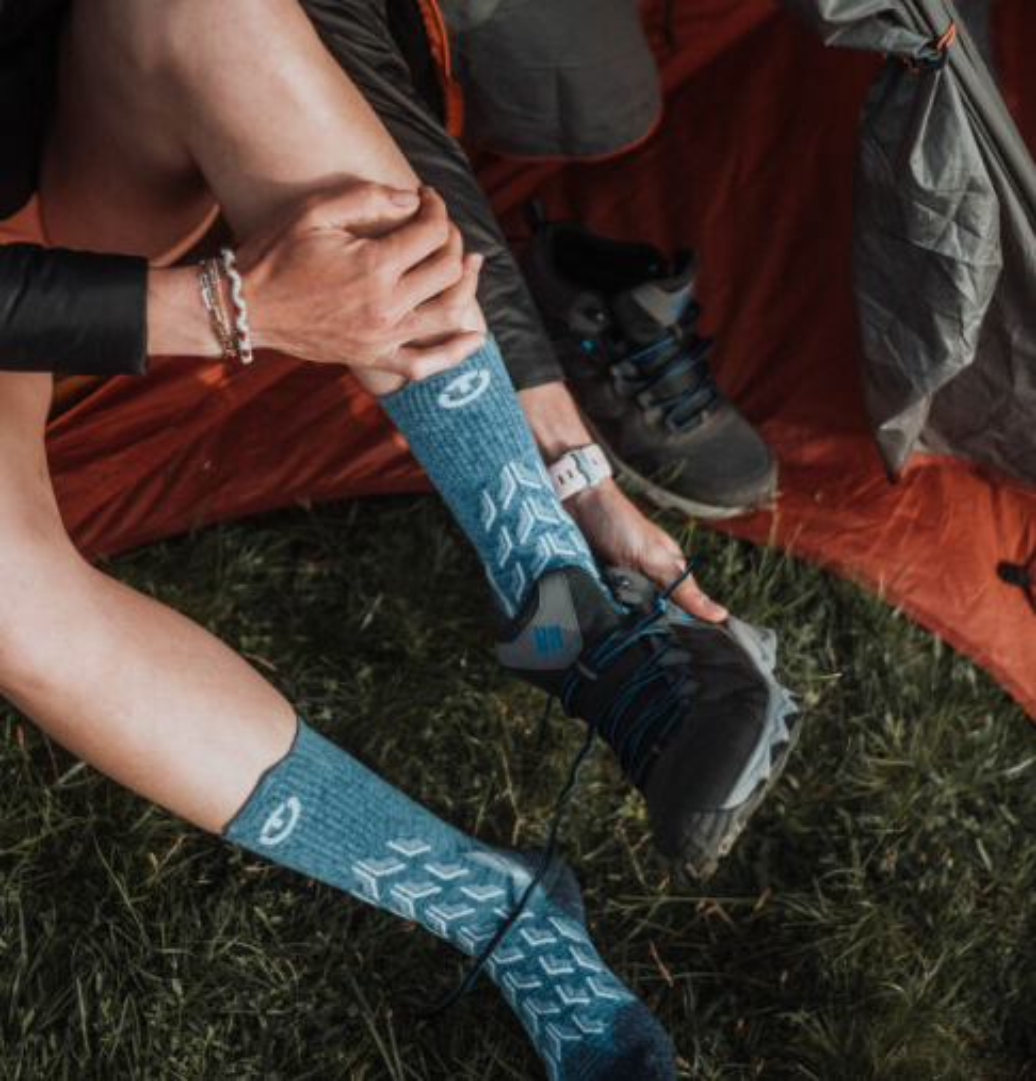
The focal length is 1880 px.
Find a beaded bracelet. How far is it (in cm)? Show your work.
Position in the image: (237, 308)
Edge pixels: (229, 248), (248, 363)
Size in the image = √((248 - 229)² + (363 - 248)²) = 117 px
Actual size ≈ 6.3 cm
Depth = focal length × actual size / size in the image = 1880 × 6.3 / 117 = 101.2 cm
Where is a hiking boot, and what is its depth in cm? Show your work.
Position in the image: (644, 369)
Edge pixels: (533, 203), (734, 514)
Size in the image = √((734 - 533)² + (514 - 203)²) = 370 px
Actual size ≈ 25.4 cm
Depth = focal length × actual size / size in the image = 1880 × 25.4 / 370 = 129.1 cm
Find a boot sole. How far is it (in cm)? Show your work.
Position in the image: (759, 766)
Edge pixels: (706, 877), (774, 638)
Size in the image = √((774 - 706)² + (877 - 638)²) = 248 px
Actual size ≈ 13.3 cm
Depth = focal length × actual size / size in the image = 1880 × 13.3 / 248 = 100.8 cm
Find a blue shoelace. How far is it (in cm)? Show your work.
Position in the image: (595, 728)
Edge pixels: (433, 1018), (689, 561)
Size in the image = √((689 - 433)² + (1018 - 561)²) = 524 px
Actual size ≈ 29.2 cm
Depth = focal length × actual size / size in the image = 1880 × 29.2 / 524 = 104.8 cm
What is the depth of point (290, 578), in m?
1.28
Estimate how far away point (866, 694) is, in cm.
123.8
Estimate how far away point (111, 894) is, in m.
1.12
